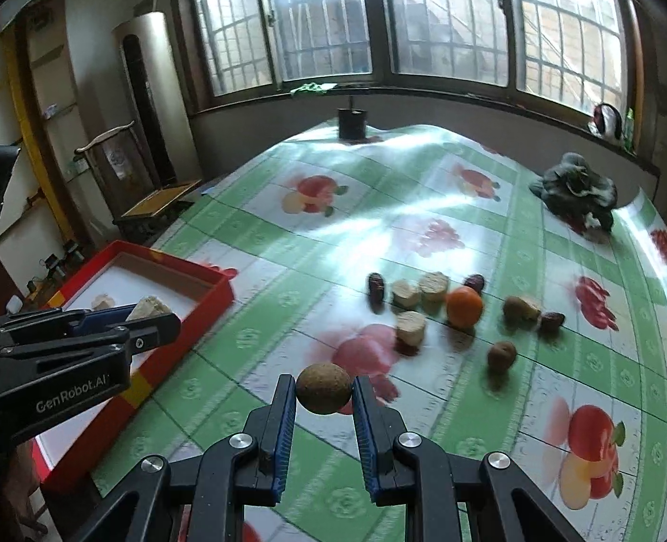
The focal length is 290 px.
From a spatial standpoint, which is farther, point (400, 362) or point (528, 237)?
point (528, 237)

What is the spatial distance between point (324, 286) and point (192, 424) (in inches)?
7.04

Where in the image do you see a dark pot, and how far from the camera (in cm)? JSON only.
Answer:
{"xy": [352, 123], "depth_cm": 52.0}

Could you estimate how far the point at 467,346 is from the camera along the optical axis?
22.1 centimetres

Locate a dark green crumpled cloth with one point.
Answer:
(576, 188)

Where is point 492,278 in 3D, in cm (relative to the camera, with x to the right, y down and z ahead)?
(17.0, 0.3, 28.3)

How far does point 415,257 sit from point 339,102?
1292mm

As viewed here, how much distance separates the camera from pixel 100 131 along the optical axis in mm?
1333

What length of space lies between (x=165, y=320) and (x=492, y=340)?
0.25 metres

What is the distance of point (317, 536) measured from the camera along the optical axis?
0.12 meters

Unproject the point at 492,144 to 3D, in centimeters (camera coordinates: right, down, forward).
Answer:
(68.8, -56.7, 106.2)

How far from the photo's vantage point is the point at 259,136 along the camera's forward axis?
1616 millimetres

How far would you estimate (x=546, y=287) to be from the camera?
266 millimetres

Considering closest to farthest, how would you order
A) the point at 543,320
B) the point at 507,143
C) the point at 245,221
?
the point at 543,320, the point at 245,221, the point at 507,143

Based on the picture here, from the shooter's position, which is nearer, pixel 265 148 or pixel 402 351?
pixel 402 351

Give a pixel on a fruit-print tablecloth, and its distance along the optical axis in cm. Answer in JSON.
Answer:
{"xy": [297, 267], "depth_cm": 32.3}

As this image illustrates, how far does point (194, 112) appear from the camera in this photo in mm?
1714

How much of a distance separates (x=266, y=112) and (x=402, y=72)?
78.5cm

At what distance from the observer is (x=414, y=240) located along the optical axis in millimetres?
343

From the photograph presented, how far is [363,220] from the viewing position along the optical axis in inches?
15.28

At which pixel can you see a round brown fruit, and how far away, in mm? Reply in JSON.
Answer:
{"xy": [323, 387], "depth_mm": 109}
